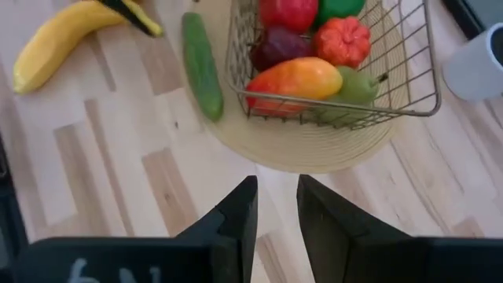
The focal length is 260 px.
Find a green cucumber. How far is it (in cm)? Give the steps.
Location: (198, 56)
Edge pixels: (185, 70), (214, 63)
Apparent span = √((214 - 185)² + (70 - 63)²) = 30 px
Real span ≈ 4.0 cm
Depth = focal length × real span / apparent span = 260 × 4.0 / 30 = 34.7 cm
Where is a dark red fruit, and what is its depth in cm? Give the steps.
Location: (280, 46)
Edge pixels: (249, 54), (302, 38)
Apparent span = √((302 - 249)² + (54 - 38)²) = 55 px
Real span ≈ 7.2 cm
Depth = focal length × real span / apparent span = 260 × 7.2 / 55 = 34.0 cm
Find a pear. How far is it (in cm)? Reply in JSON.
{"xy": [358, 91], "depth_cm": 30.4}
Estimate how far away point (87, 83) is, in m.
0.350
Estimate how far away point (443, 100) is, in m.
0.416
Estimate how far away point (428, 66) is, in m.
0.431
